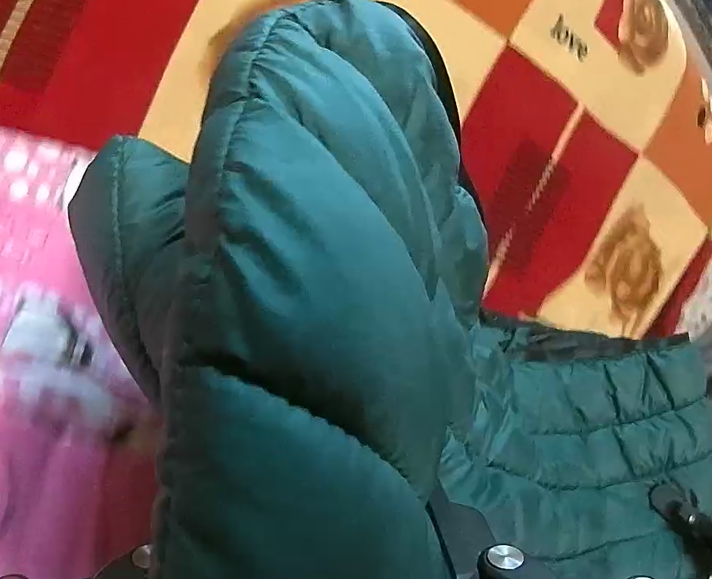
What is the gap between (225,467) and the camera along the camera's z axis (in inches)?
2.18

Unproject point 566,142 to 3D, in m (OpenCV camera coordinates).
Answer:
(0.241, -0.173, 0.501)

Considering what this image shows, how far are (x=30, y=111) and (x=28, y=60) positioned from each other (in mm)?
42

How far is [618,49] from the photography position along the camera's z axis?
457mm

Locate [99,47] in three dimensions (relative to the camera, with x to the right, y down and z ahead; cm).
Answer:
(-18.9, -19.2, 29.9)

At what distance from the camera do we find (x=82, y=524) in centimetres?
17.1

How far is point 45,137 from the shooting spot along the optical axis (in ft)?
0.992

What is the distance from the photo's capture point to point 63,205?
0.279 metres

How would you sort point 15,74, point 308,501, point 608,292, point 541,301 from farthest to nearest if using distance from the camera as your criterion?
point 608,292
point 541,301
point 15,74
point 308,501

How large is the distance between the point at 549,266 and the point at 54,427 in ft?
1.791

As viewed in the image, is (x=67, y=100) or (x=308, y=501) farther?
(x=67, y=100)

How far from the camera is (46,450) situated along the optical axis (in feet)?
0.600

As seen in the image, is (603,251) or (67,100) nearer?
(67,100)

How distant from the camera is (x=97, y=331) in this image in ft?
0.795

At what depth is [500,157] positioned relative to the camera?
0.476 metres

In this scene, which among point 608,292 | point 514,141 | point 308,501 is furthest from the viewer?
point 608,292

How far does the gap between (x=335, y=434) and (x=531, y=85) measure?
1.611ft

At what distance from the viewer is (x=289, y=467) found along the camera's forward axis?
5.7 cm

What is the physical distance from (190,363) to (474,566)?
6.0cm

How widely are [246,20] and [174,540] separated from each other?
38.1 cm

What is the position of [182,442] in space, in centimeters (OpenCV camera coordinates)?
(-2.2, 1.9, 5.7)

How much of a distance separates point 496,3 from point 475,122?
0.126 metres

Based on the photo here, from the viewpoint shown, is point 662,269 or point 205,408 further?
point 662,269
